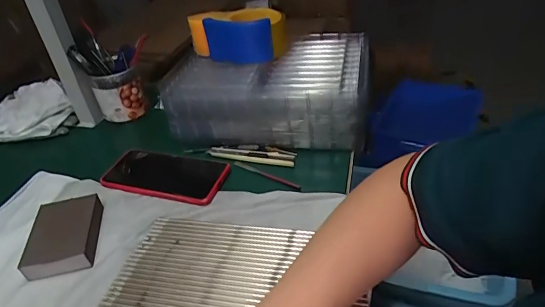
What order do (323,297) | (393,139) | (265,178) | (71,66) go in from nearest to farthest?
(323,297) → (265,178) → (71,66) → (393,139)

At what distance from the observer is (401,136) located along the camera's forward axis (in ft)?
4.125

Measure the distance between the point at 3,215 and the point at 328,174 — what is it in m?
0.412

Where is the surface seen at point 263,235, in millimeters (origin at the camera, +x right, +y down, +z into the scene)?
(-10, 89, 442)

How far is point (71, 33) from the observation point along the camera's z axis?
22.82 inches

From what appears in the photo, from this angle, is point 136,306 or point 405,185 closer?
point 405,185

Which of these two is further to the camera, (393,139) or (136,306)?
(393,139)

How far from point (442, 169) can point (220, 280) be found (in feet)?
0.773

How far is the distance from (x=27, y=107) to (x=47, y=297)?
356 millimetres

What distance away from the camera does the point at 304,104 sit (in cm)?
51.6

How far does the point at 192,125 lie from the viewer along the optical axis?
22.50 inches

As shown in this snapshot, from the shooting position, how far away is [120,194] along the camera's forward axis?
20.45 inches

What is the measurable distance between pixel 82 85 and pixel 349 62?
1.325 feet

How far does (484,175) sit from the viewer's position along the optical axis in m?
0.279

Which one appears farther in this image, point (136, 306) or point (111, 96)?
point (111, 96)

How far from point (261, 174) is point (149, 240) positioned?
6.38 inches

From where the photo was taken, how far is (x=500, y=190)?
0.262m

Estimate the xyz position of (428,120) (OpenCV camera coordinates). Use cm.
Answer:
(49.9, -10.6, 129.4)

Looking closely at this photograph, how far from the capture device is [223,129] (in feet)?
1.858

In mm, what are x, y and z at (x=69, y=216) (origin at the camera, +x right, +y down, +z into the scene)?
(-235, 73, 468)

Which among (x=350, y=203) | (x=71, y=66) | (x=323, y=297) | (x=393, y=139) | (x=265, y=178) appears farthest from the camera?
(x=393, y=139)

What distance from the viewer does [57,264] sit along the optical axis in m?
0.425

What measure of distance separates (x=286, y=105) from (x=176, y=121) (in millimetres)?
163
